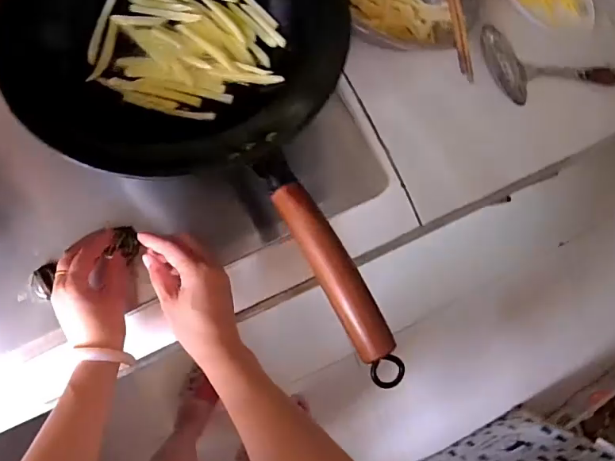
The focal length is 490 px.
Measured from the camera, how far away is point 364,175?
0.58 metres

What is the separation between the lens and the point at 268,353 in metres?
1.12

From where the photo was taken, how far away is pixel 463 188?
0.59 m

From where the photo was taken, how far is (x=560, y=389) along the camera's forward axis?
4.714ft

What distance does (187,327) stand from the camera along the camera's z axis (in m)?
0.42

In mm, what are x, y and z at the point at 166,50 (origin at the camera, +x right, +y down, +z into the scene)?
(-133, -192, 472)

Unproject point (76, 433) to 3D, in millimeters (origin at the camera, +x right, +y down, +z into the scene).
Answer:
(-189, 168, 349)

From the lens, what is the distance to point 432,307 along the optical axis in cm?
129.6

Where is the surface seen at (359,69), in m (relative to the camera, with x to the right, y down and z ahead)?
(0.072, -0.197, 0.577)

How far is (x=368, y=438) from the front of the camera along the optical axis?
4.330ft

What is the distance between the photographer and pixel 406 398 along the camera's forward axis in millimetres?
1307

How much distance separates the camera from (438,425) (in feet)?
4.39
